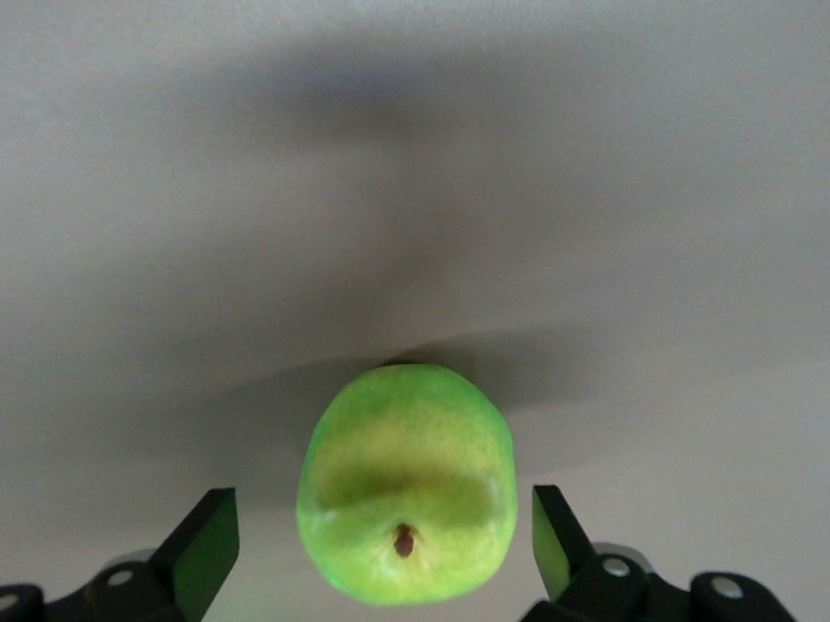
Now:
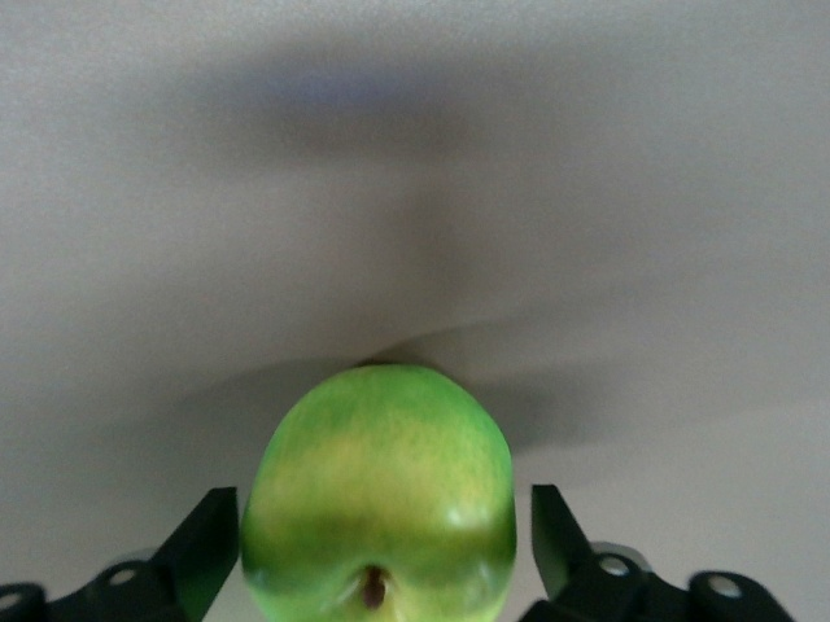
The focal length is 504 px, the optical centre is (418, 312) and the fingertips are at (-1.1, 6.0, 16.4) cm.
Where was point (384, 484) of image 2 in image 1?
[417, 458]
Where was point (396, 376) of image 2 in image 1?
[421, 374]
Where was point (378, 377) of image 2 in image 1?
[406, 375]
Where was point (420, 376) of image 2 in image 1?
[440, 374]
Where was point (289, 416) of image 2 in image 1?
[334, 405]
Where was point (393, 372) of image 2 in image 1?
[418, 370]
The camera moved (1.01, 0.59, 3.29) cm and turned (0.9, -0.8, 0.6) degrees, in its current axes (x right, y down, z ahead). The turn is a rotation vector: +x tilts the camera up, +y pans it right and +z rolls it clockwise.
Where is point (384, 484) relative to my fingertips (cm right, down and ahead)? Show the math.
Match in image 1: (417, 458)
Lens distortion: small
Corrected for the turn = (417, 458) rotated by (-0.9, 0.8, -0.6) degrees = (426, 467)
Parallax in x = 426 - 384 = 42 px
Pixels from centre = 426 - 418 = 8 px
Depth = (focal length * move right - pixels from centre * move ahead) / parallax = (504 * 1.01 - 8 * 3.29) / 42 = (509.04 - 26.32) / 42 = 482.72 / 42 = 11.5 cm
Right of the camera = (x - centre x) * depth / focal length = (384 - 418) * 11.5 / 504 = -0.8 cm
Down from the camera = (y - centre y) * depth / focal length = (484 - 312) * 11.5 / 504 = 3.9 cm
From the fingertips = (right, down, depth) - fingertips = (-0.8, 3.9, 11.5) - (-1.1, 6.0, 16.4) = (0.3, -2.1, -4.9) cm
Between the fingers? no
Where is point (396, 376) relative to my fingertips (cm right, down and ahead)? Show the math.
Match in image 1: (421, 374)
Lens distortion: small
Corrected for the turn = (421, 374) rotated by (-0.9, 0.8, -0.6) degrees = (429, 382)
Parallax in x = 429 - 396 = 33 px
Pixels from centre = 429 - 418 = 11 px
Depth = (focal length * move right - pixels from centre * move ahead) / parallax = (504 * 1.01 - 11 * 3.29) / 33 = (509.04 - 36.19) / 33 = 472.85 / 33 = 14.3 cm
Right of the camera = (x - centre x) * depth / focal length = (396 - 418) * 14.3 / 504 = -0.6 cm
Down from the camera = (y - centre y) * depth / focal length = (376 - 312) * 14.3 / 504 = 1.8 cm
From the fingertips = (right, down, depth) - fingertips = (-0.6, 1.8, 14.3) - (-1.1, 6.0, 16.4) = (0.5, -4.2, -2.1) cm
Between the fingers? no
